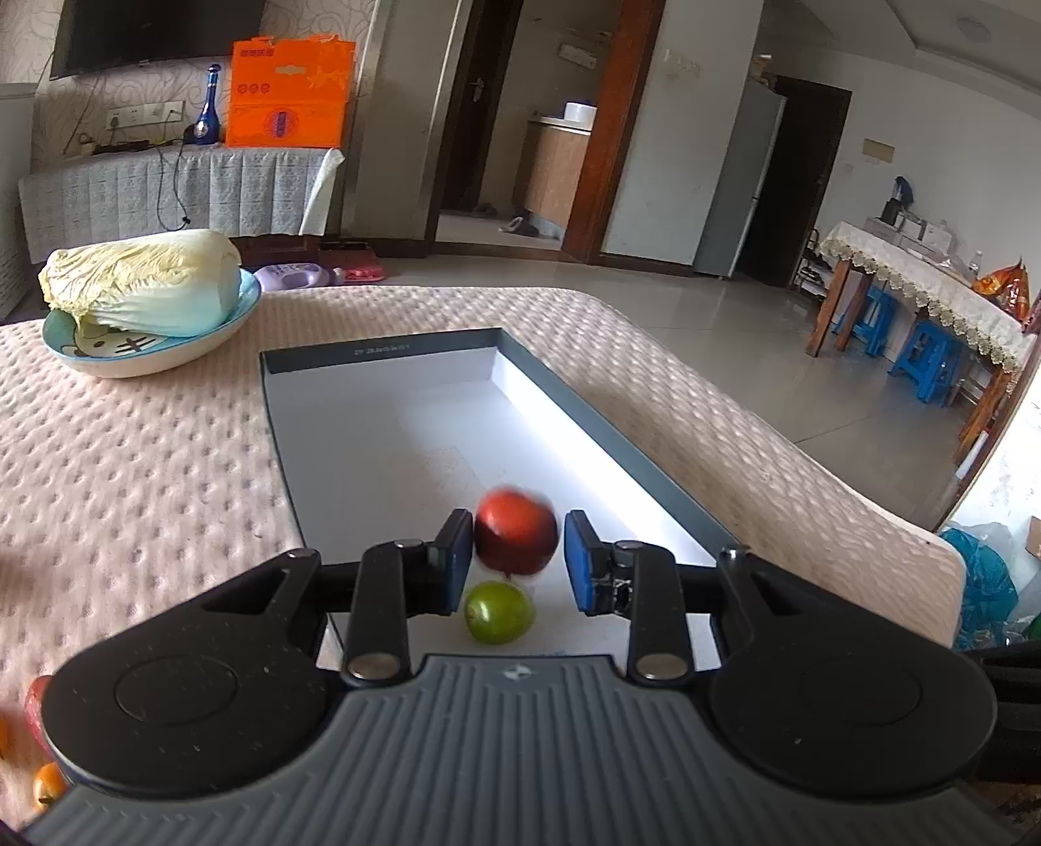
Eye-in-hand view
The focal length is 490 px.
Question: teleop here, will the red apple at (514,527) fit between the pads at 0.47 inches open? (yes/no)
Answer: no

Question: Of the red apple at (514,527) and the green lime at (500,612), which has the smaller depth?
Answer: red apple

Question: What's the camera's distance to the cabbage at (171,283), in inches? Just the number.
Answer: 11.0

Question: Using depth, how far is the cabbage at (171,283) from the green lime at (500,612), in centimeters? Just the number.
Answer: 31.8

